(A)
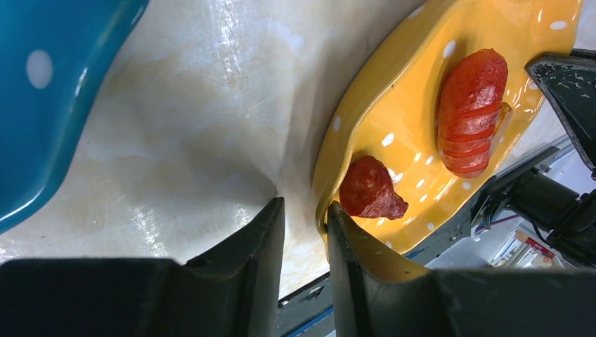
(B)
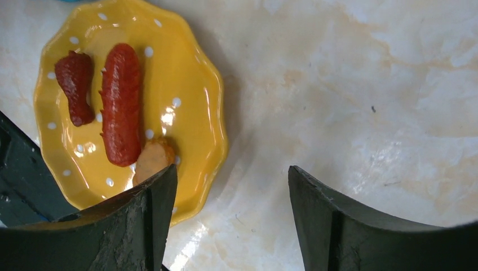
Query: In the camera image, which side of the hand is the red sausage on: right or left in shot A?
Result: Right.
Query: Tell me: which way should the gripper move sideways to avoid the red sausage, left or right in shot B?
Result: Right.
